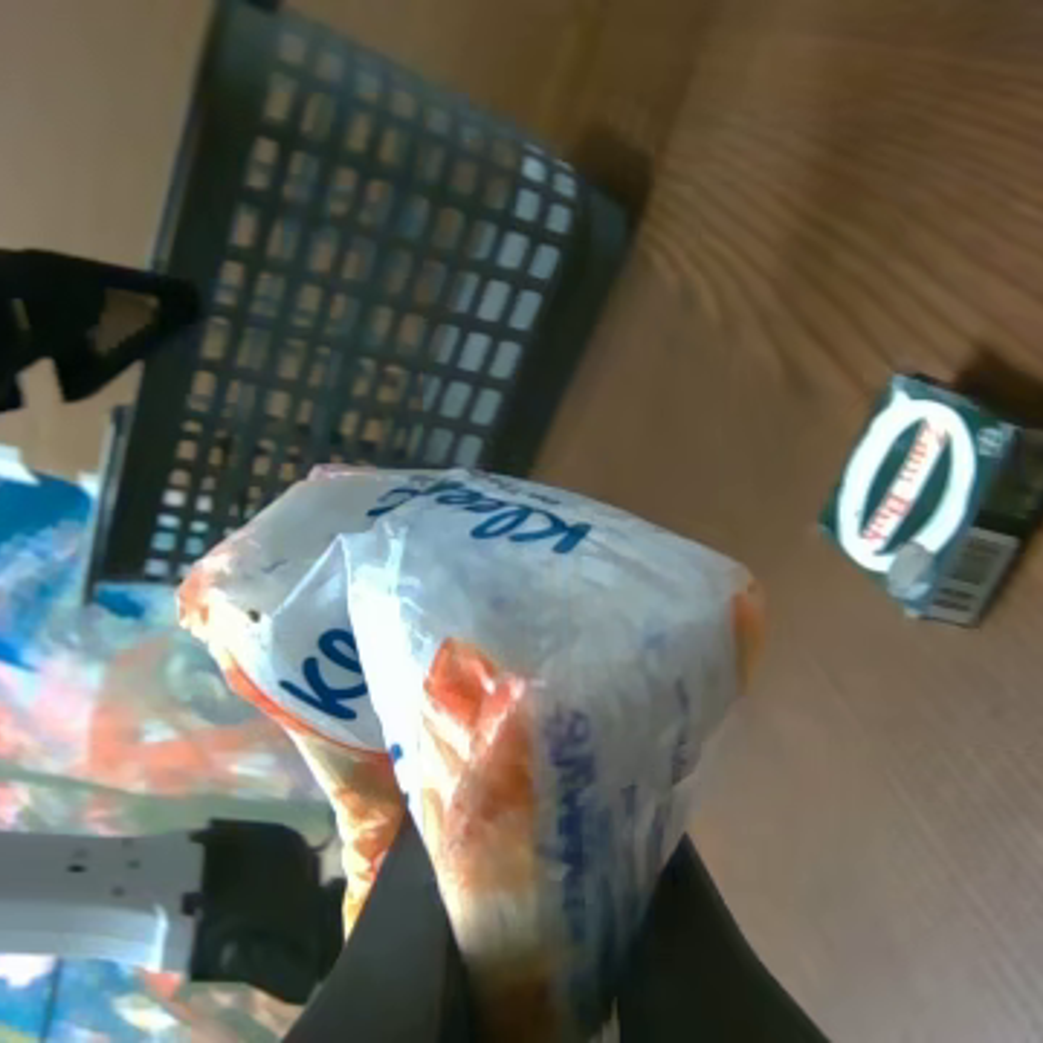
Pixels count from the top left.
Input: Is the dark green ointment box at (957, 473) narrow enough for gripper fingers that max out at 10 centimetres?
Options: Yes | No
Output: Yes
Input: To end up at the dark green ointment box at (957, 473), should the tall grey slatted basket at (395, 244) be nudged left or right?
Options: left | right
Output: right
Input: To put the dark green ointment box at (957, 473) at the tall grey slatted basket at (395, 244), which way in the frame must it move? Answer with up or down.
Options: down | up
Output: up
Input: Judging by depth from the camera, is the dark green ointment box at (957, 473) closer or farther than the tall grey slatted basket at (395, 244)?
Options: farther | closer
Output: closer
